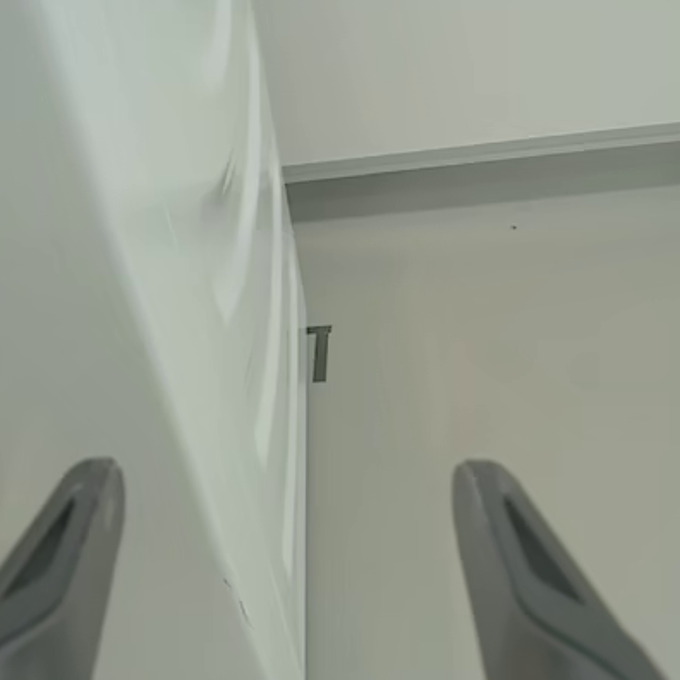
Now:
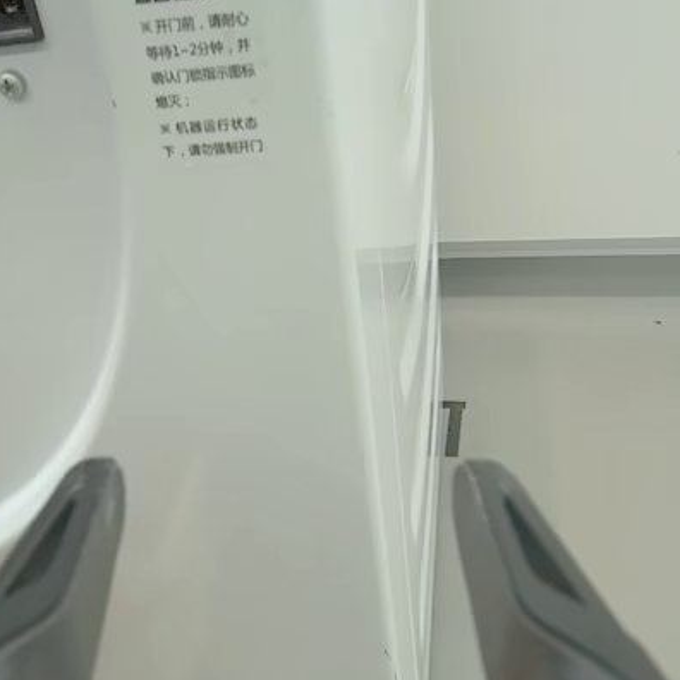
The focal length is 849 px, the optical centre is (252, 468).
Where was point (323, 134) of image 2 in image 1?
[24, 8]
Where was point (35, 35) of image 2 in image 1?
out of view
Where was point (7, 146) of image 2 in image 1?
out of view
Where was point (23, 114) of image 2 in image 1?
out of view
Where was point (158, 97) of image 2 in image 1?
out of view
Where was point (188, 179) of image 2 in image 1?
out of view
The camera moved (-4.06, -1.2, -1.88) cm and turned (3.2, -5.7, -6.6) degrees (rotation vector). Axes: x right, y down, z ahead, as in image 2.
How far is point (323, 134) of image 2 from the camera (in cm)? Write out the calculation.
Same point in image 1: (24, 8)
Lens distortion: small
Without the rotation = (24, 8) rotated by (-3.2, 5.7, 6.6) degrees = (166, 58)
Parallax in x = 166 - 323 = -157 px
Pixels from centre = 166 - 252 = -86 px
Depth = (focal length * move right - pixels from centre * move ahead) / parallax = (849 * (-4.06) - (-86) * (-1.88)) / (-157) = (-3446.94 - 161.68) / (-157) = -3608.62 / (-157) = 23.0 cm
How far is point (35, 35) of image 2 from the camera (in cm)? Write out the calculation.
Same point in image 1: out of view, so can't triangulate
Depth by eye ≈ 24.0 cm
